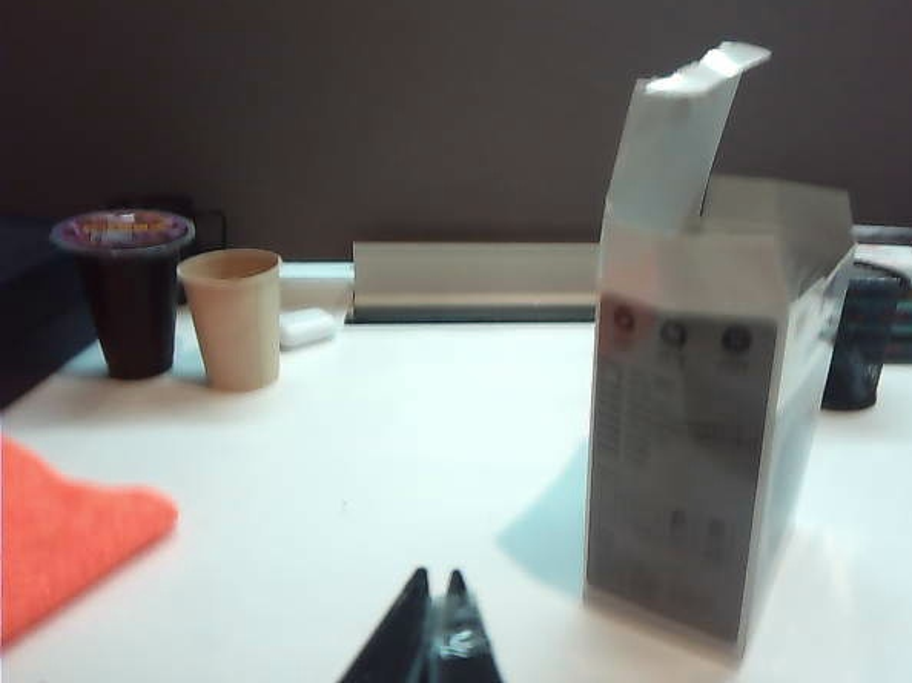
**Question:** How much approach distance remains between the fingertips and the orange cloth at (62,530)?
[1] 20.3 cm [2] 13.5 cm [3] 30.7 cm
**Answer:** 1

**Question:** Tell me how far the end effector's fingertips are from the mask box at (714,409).
[1] 44.4 cm [2] 96.8 cm [3] 20.4 cm [4] 210.9 cm
**Answer:** 3

